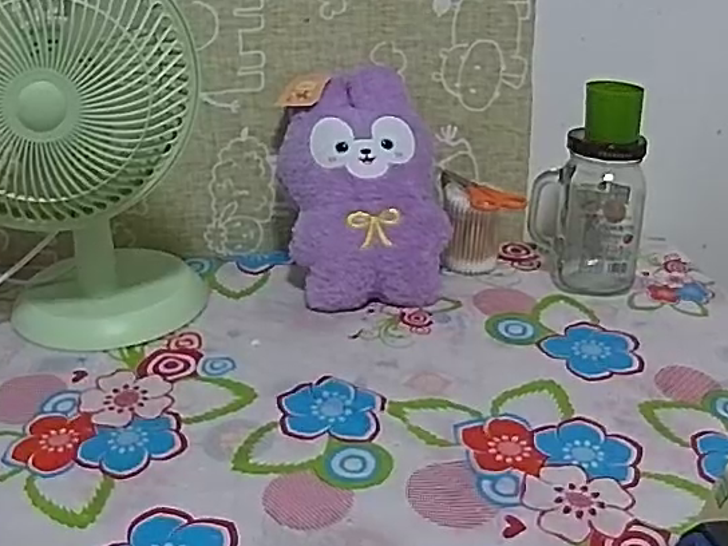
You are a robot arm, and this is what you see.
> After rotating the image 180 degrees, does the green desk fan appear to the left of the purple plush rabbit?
no
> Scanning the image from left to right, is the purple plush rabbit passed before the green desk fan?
no
